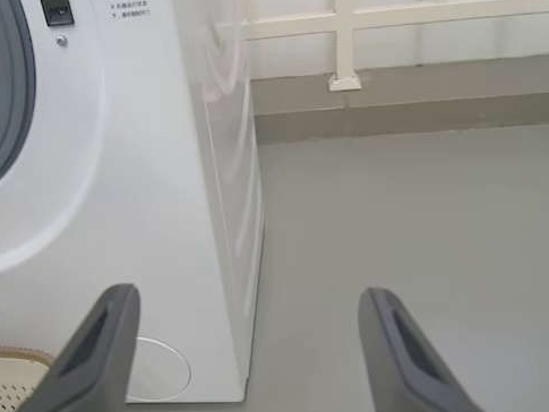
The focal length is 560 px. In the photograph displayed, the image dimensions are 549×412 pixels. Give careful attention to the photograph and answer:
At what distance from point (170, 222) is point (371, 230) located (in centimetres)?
50.4

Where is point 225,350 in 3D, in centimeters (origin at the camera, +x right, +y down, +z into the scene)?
(-5.0, 14.6, 56.9)

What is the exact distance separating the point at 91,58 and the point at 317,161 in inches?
29.98

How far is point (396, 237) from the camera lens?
0.902 m

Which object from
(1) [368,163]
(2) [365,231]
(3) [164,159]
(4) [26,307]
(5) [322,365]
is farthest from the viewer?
(1) [368,163]

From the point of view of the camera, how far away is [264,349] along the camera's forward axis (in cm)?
71.3

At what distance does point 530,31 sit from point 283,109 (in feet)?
1.875

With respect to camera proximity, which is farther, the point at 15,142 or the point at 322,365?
the point at 322,365

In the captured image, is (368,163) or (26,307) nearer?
(26,307)

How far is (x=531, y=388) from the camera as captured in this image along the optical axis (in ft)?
2.084

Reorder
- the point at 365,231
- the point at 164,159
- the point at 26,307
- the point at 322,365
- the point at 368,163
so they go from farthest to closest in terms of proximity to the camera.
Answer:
the point at 368,163
the point at 365,231
the point at 322,365
the point at 26,307
the point at 164,159

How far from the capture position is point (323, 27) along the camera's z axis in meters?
1.163

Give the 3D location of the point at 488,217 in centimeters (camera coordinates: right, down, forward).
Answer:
(34.0, 1.9, 92.9)

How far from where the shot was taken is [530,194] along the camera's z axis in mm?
976

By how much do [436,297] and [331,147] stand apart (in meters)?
0.493

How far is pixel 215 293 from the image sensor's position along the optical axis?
0.529 metres

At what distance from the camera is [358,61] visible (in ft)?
4.303

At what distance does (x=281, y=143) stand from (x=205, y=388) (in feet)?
2.298

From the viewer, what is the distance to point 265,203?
102.7cm

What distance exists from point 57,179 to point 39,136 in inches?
1.66

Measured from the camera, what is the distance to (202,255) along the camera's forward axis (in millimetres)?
504

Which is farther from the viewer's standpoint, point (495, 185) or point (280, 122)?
point (280, 122)

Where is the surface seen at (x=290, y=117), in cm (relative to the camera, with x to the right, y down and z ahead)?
(3.1, -18.5, 117.6)
